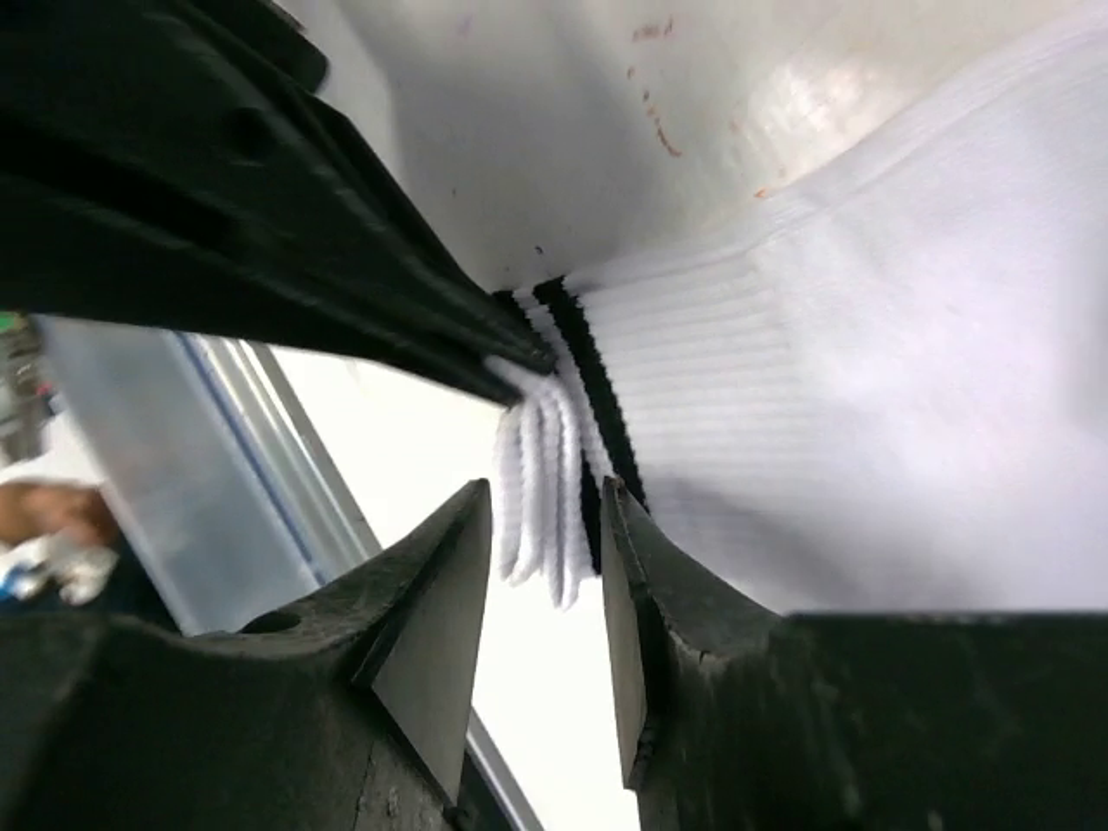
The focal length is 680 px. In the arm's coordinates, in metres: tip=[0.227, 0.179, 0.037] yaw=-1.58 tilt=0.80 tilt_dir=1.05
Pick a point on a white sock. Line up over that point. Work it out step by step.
White sock: at (901, 345)
Spot straight below the gripper: (620, 447)
Offset right in the image ≈ 0.056 m
Offset up in the image ≈ 0.043 m
Image right, in the arm's axes = (cos(yaw), sin(yaw)) = (cos(-1.58), sin(-1.58)) = (-0.009, -1.000)
Image up, in the arm's axes = (-sin(yaw), cos(yaw)) = (1.000, -0.009)
Move = offset right × image right + offset up × image up = 0.056 × (-0.009, -1.000) + 0.043 × (1.000, -0.009) = (0.042, -0.056) m
Target = tip + move = (0.227, 0.179) + (0.042, -0.056) = (0.269, 0.123) m
Length of the move = √(0.042² + (-0.056)²) = 0.070 m
Already lined up (within 0.02 m)? 0.070 ≥ 0.02, so no
